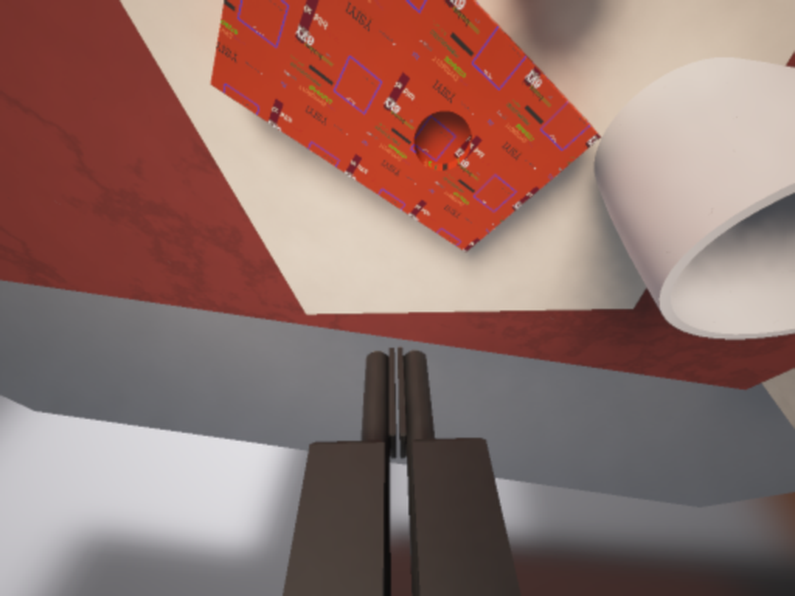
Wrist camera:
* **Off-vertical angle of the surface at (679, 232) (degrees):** 0
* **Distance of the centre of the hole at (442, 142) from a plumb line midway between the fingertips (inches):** 0.6
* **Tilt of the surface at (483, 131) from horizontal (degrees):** 0
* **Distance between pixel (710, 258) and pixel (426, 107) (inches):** 8.2
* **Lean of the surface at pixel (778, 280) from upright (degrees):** 1
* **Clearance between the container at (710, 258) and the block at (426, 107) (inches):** 0.4
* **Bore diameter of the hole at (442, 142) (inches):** 1.5
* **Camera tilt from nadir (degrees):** 49
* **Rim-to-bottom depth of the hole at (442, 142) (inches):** 0.4
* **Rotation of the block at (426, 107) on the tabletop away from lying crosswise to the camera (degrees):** 34
